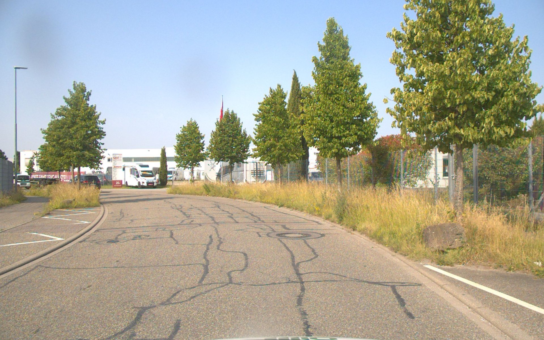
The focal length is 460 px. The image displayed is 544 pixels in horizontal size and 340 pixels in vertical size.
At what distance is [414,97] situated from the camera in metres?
8.67

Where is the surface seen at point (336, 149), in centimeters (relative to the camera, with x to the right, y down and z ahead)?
(198, -56, 1519)

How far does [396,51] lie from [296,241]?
4.27 m

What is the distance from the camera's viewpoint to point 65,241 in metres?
10.3

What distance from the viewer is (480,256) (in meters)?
7.27

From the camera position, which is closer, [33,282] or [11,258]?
[33,282]

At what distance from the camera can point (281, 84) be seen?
24.3 m

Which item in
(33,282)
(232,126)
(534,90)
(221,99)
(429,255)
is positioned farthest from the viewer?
(221,99)

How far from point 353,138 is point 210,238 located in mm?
6516

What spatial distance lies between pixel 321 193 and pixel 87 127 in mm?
12754

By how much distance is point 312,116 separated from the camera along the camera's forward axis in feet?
51.5

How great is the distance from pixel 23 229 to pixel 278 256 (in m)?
7.83

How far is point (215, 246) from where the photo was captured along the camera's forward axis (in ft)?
30.6

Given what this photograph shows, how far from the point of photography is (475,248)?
785 cm

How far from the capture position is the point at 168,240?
1022 centimetres

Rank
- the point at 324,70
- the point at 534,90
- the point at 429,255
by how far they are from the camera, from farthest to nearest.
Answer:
1. the point at 324,70
2. the point at 534,90
3. the point at 429,255

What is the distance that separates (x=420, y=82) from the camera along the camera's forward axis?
885 centimetres

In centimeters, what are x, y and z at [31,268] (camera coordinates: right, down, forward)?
(-415, 164, 774)

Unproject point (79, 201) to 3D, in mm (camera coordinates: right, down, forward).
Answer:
(-8887, 1476, 20675)

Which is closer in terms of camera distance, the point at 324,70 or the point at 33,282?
the point at 33,282

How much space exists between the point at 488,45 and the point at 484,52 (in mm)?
146

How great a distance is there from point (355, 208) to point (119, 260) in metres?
6.63

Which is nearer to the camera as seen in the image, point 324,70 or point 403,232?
point 403,232
